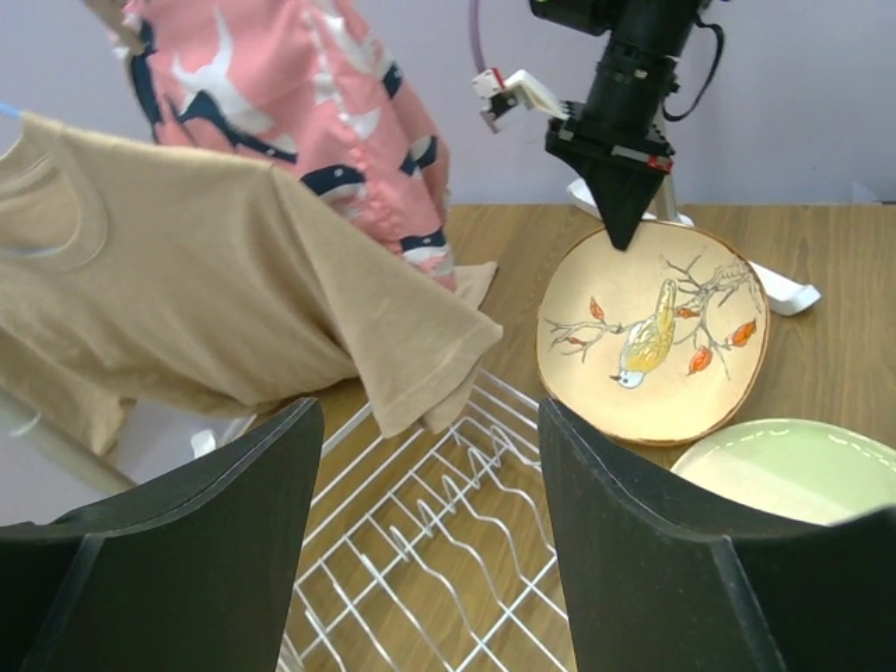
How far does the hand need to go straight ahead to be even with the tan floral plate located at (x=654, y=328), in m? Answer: 0.246 m
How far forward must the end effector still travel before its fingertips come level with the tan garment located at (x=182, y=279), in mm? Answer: 226 mm
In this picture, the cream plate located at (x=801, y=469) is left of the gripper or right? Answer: right
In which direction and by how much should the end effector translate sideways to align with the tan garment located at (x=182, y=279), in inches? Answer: 7.9 in to the left
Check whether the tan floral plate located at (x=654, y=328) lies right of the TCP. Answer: yep
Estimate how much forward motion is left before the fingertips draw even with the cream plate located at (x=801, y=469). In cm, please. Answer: 12.2 cm
